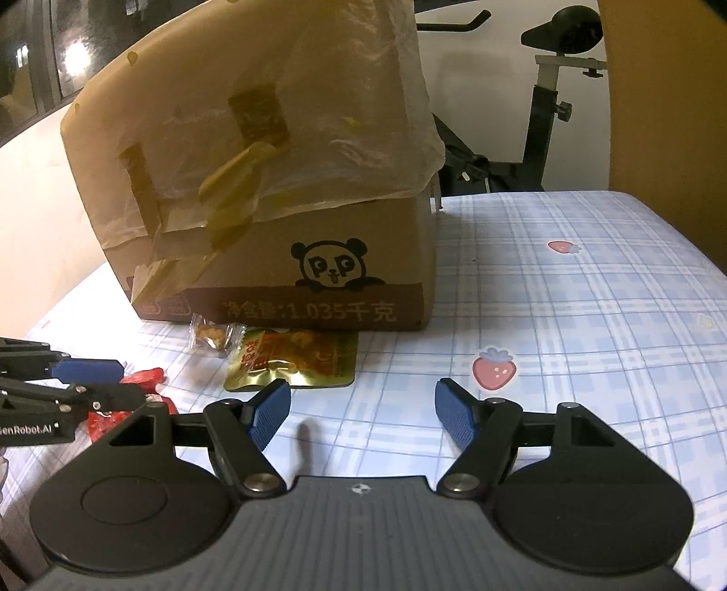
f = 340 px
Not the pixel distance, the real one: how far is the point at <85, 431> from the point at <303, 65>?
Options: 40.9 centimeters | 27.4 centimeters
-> 27.4 centimeters
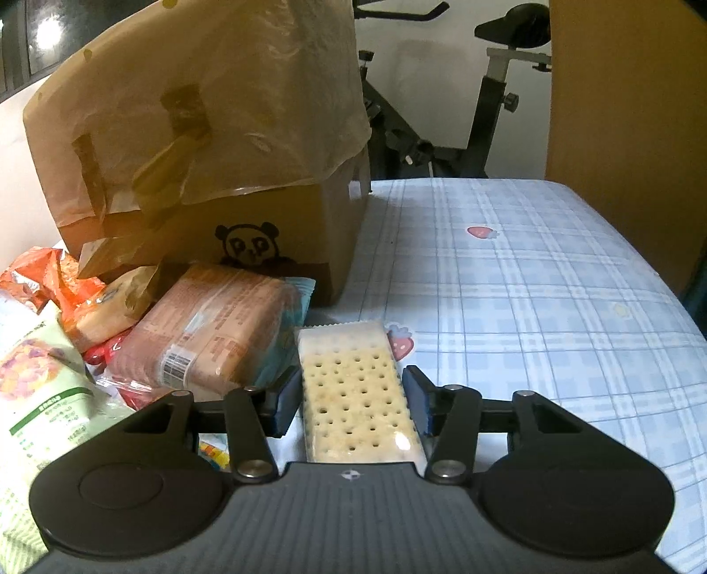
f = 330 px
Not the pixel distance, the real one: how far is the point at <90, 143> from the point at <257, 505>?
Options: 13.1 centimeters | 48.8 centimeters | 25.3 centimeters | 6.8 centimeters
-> 25.3 centimeters
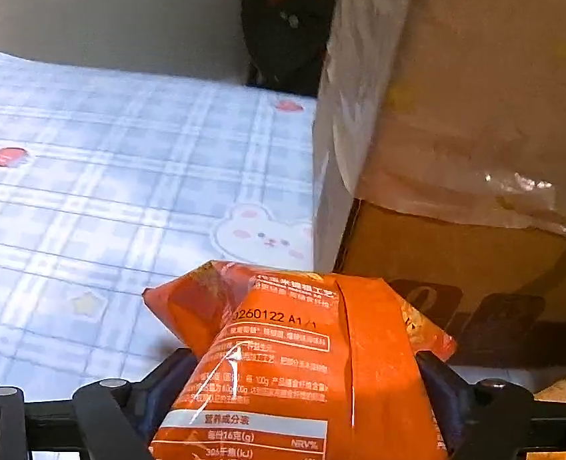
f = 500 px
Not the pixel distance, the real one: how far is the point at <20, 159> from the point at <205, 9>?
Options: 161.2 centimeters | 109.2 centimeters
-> 109.2 centimeters
